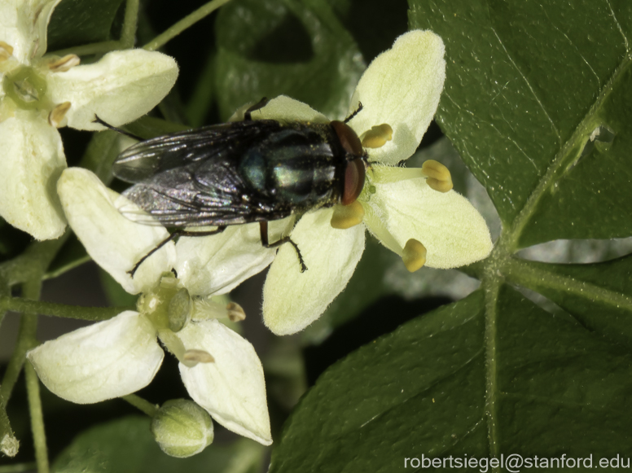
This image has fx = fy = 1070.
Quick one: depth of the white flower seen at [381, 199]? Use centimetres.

4.0

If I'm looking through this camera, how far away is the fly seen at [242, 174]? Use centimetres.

3.7

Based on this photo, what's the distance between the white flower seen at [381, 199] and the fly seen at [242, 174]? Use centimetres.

0.6

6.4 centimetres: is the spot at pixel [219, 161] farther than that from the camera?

Nope

